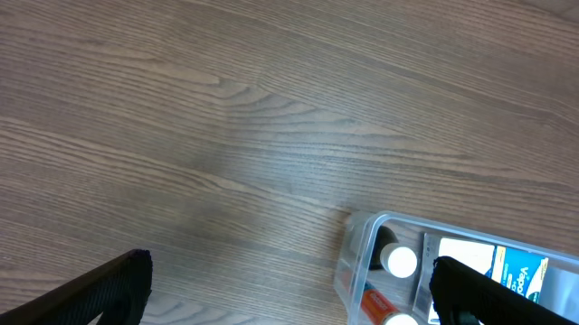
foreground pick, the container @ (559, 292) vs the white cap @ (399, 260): the white cap
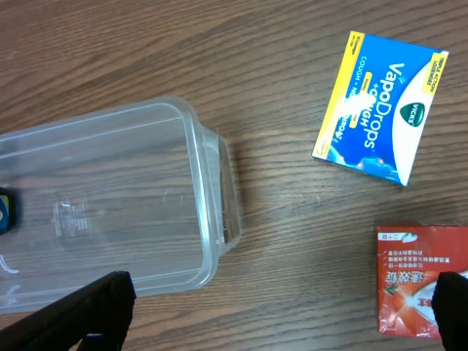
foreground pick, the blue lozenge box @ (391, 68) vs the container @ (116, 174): the blue lozenge box
